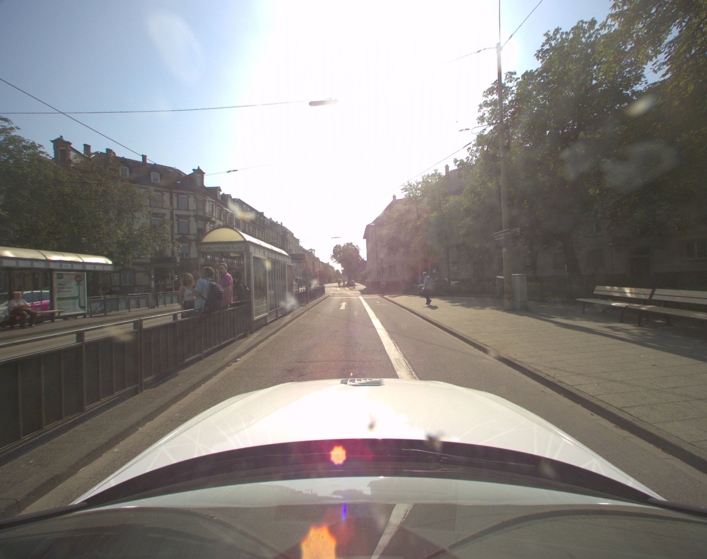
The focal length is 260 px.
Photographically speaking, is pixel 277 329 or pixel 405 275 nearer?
pixel 277 329

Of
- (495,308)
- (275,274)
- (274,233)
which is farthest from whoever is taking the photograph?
(274,233)

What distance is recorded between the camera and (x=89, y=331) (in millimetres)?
9812

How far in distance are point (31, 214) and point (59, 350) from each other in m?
18.0

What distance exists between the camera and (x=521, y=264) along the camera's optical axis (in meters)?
32.3

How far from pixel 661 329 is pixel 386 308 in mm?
9785

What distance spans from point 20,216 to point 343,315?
2216 cm

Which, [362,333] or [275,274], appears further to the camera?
[275,274]

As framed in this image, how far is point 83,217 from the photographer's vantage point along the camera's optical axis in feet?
67.5

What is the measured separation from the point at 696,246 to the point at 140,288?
58165 millimetres

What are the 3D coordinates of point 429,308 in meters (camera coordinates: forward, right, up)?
(12.42, 3.35, -1.42)

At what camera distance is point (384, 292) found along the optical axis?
33.5 meters

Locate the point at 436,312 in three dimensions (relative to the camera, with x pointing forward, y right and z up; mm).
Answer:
(11230, 3331, -1428)

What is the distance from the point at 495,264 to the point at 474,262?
111 inches

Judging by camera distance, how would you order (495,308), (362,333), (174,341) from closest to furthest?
(174,341)
(362,333)
(495,308)

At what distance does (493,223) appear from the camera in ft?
43.3

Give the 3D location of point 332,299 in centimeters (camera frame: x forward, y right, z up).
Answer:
(2228, -219, -182)

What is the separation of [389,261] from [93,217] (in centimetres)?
3403

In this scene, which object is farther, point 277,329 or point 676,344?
point 277,329

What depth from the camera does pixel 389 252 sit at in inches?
1441

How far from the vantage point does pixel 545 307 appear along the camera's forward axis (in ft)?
33.5

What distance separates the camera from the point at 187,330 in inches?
180

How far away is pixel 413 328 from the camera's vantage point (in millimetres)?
8343
